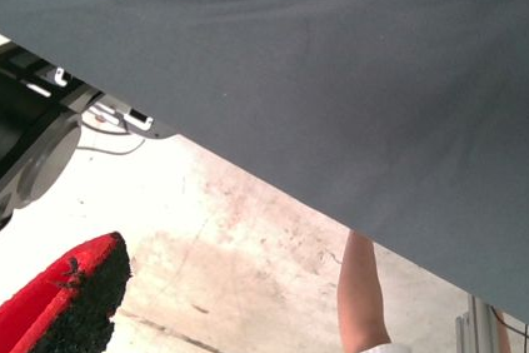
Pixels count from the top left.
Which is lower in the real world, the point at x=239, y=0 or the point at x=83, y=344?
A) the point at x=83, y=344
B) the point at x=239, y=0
B)

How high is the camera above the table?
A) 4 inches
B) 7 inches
B)

